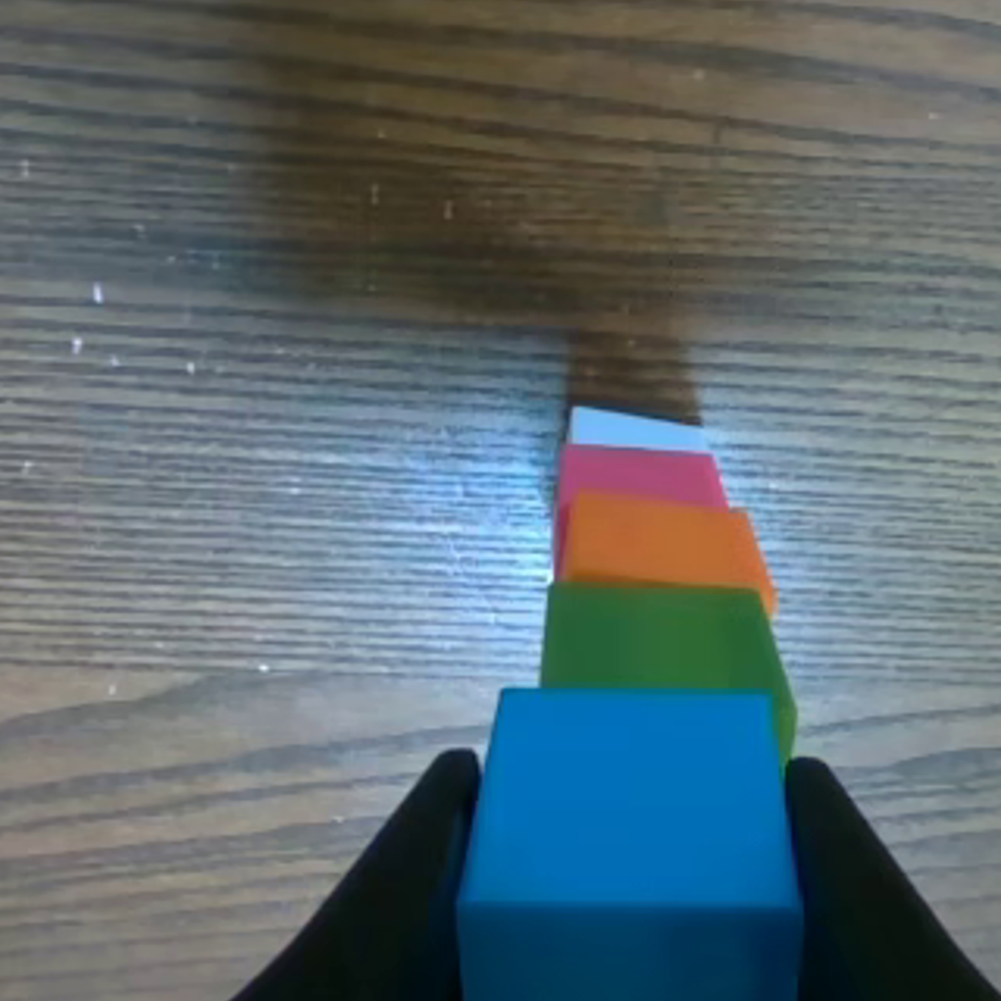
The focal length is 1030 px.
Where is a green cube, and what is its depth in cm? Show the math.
Position in the image: (661, 639)
Edges: (550, 609), (786, 681)
Size in pixels = √((786 − 550)² + (681 − 609)²) = 247 px
True size ≈ 2.8 cm
Distance from the camera = focal length × true size ÷ size in pixels = 1030 × 2.8 ÷ 247 = 11.7 cm
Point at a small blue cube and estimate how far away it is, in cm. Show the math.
Position in the image: (633, 899)
Edges: (464, 869), (792, 869)
Size in pixels = 792 − 464 = 328 px
True size ≈ 2.5 cm
Distance from the camera = focal length × true size ÷ size in pixels = 1030 × 2.5 ÷ 328 = 7.9 cm
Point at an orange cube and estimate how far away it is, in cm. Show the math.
Position in the image: (639, 539)
Edges: (568, 531), (766, 564)
Size in pixels = √((766 − 568)² + (564 − 531)²) = 201 px
True size ≈ 2.7 cm
Distance from the camera = focal length × true size ÷ size in pixels = 1030 × 2.7 ÷ 201 = 13.8 cm
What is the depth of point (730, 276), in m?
0.188
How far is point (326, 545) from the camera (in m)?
0.205
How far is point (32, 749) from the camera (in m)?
0.220
